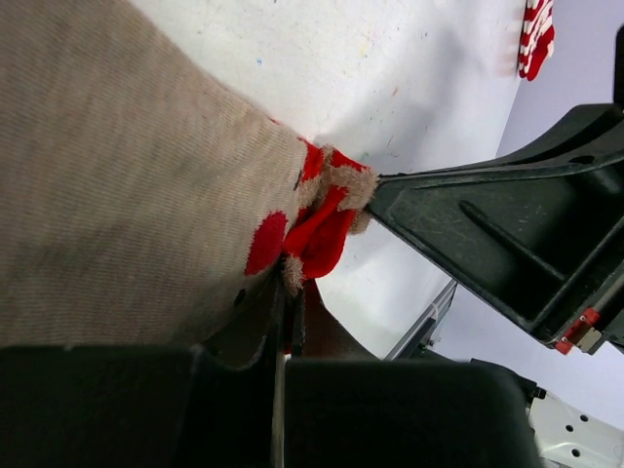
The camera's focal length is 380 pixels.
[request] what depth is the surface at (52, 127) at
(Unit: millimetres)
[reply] 70 mm.
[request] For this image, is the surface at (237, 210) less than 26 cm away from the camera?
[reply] Yep.
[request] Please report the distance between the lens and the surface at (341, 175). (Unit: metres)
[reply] 0.140 m.
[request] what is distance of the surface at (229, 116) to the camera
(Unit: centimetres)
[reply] 10.3 cm.
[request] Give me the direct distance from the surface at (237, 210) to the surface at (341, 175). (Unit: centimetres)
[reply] 4.4 cm.
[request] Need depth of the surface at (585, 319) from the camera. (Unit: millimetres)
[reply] 140 mm.
